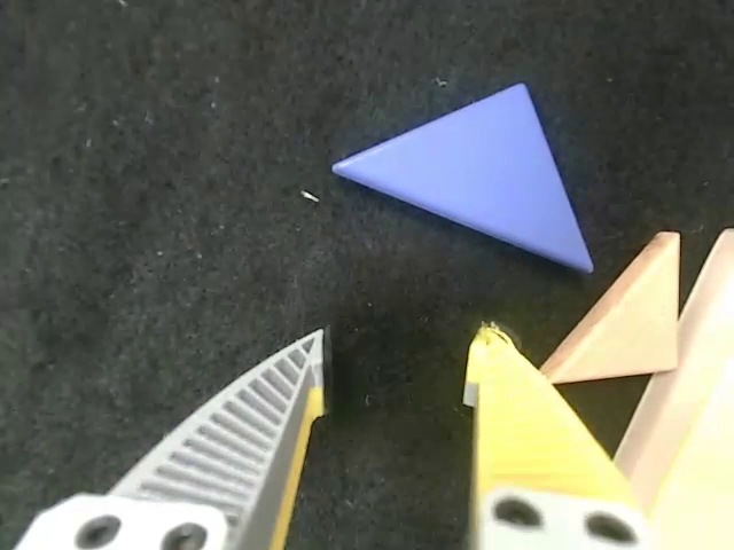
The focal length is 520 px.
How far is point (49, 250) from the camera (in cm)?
12.2
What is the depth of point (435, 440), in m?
0.13
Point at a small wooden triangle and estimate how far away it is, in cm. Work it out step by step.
Position in the image: (625, 327)
Opposite edges: (602, 297), (676, 360)
Apparent size = √((676 − 602)² + (360 − 297)²) = 97 px
Actual size ≈ 2.5 cm
Distance from the camera = focal length × actual size ÷ apparent size = 520 × 2.5 ÷ 97 = 13.4 cm
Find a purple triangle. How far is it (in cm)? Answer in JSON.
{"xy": [482, 177], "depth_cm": 11.7}
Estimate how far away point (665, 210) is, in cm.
12.9
